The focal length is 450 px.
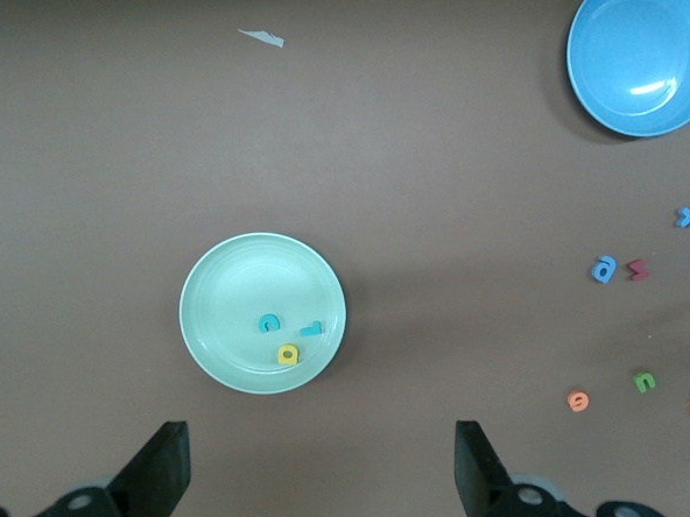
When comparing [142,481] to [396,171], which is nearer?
[142,481]

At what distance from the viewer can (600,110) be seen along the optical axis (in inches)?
21.42

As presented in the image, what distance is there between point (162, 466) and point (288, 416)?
0.48 metres

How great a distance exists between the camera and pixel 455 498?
60.8 cm

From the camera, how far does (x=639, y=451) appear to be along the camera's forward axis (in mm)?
610

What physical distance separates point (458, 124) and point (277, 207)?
0.24 meters

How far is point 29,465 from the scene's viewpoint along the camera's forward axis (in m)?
0.58

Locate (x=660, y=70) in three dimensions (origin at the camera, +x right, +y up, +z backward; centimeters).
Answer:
(39.0, 23.3, -54.8)

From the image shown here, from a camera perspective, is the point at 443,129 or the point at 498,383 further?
the point at 498,383

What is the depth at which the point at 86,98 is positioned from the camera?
1.737 feet

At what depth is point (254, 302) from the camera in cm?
56.2

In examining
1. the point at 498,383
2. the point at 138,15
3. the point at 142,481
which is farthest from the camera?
the point at 498,383

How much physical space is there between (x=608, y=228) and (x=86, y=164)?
25.64 inches

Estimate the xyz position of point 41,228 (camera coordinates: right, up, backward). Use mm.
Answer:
(-365, 36, -545)

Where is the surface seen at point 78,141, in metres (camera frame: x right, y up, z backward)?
(-0.314, 0.138, -0.535)

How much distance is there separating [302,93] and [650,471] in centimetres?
68.9

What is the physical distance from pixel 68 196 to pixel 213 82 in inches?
8.72

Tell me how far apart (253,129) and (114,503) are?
0.49 metres

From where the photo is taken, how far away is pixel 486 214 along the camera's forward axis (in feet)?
1.85

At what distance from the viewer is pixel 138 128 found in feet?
1.76

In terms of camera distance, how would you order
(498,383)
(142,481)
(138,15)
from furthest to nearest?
(498,383) > (138,15) > (142,481)

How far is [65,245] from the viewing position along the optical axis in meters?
0.55

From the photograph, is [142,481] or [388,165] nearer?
[142,481]
